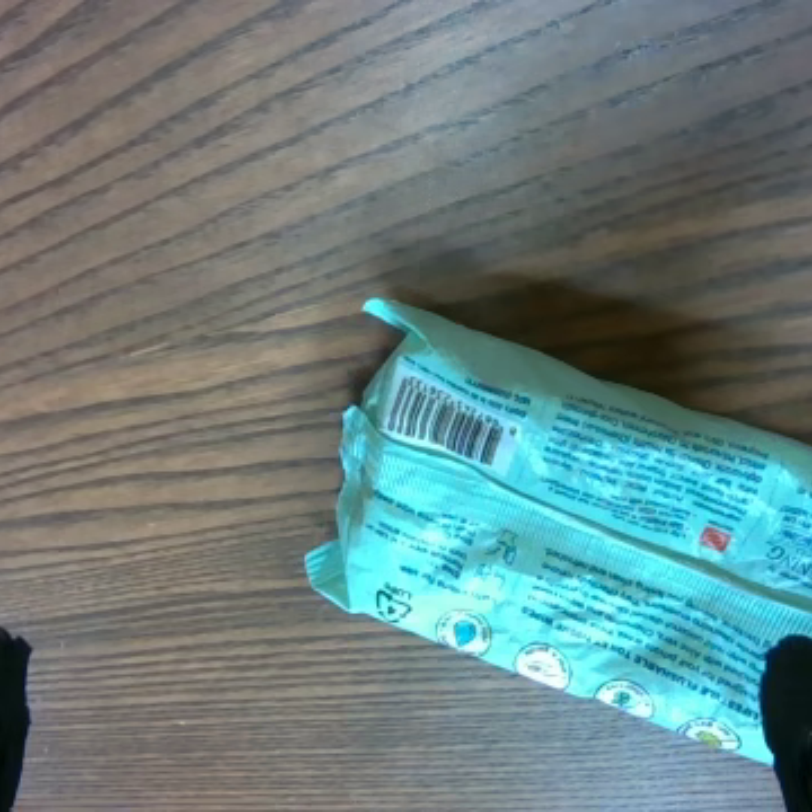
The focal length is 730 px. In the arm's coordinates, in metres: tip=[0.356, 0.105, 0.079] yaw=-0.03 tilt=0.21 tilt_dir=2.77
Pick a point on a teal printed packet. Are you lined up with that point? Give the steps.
Teal printed packet: at (596, 533)
Going straight down, the gripper lands at: (470, 473)
Error right in the picture ≈ 0.026 m
Error up in the picture ≈ -0.009 m
Picture right, in the arm's axes = (cos(yaw), sin(yaw)) = (cos(-0.03), sin(-0.03)) = (1.000, -0.030)
Picture up, in the arm's axes = (-sin(yaw), cos(yaw)) = (0.030, 1.000)
Move = error right * picture right + error up * picture up = 0.026 * (1.000, -0.030) + (-0.009) * (0.030, 1.000) = (0.026, -0.010) m
Goal = tip + move = (0.356, 0.105) + (0.026, -0.010) = (0.382, 0.095) m
Length of the move = sqrt(0.026^2 + (-0.010)^2) = 0.028 m
Lined up (within 0.02 m)? 0.028 >= 0.02, so no
